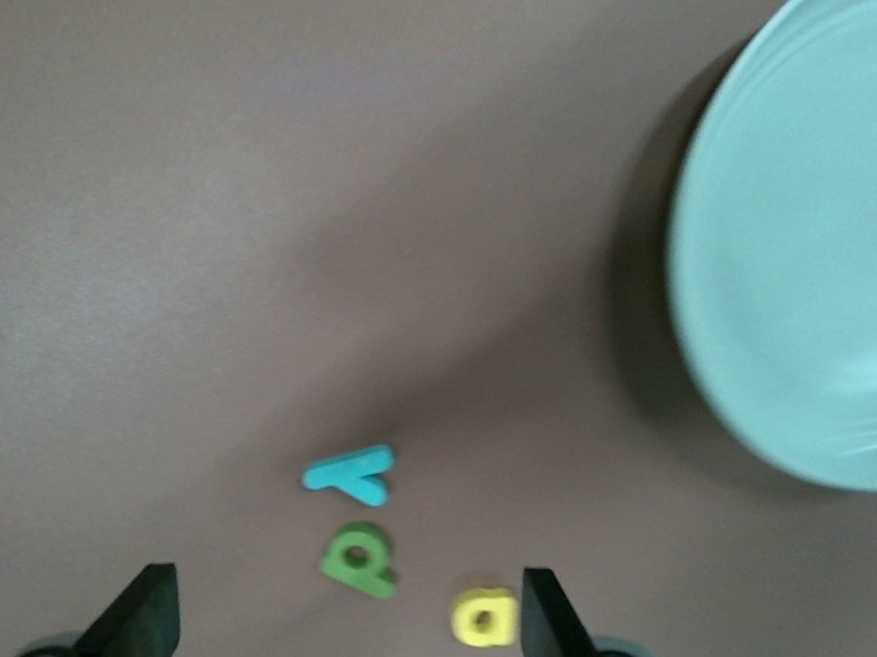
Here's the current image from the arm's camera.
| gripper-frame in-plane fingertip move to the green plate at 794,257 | Right by 16.9 cm; up by 9.5 cm. |
